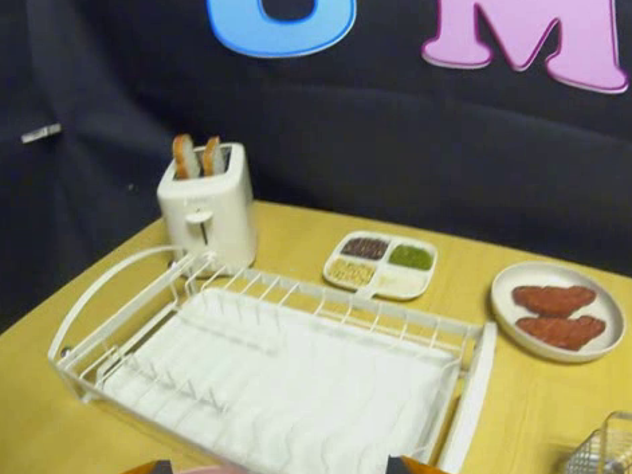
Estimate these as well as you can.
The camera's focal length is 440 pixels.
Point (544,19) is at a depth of 556 millimetres.
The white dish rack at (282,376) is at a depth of 451 millimetres.
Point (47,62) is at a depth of 834 millimetres.
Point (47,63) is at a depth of 837 millimetres.
